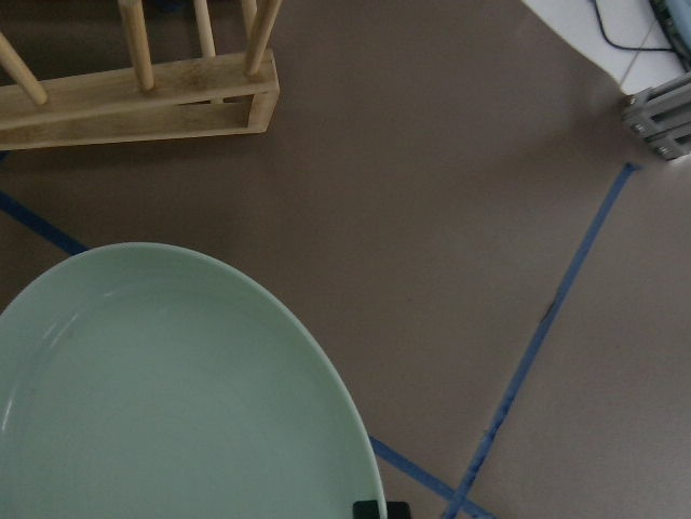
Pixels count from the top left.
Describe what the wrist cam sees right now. A pale green plate, partly out of frame, is at the lower left with dark gripper tips at its rim. A wooden rack with pegs is at the upper left, on a brown surface marked with blue lines that look like tape. At the upper right there's a grey metal part, a white area and a dark cable.
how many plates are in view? There is one plate in view.
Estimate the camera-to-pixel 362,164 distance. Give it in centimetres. 39.4 cm.
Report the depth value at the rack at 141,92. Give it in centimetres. 27.4 cm.
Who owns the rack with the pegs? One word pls Unknown
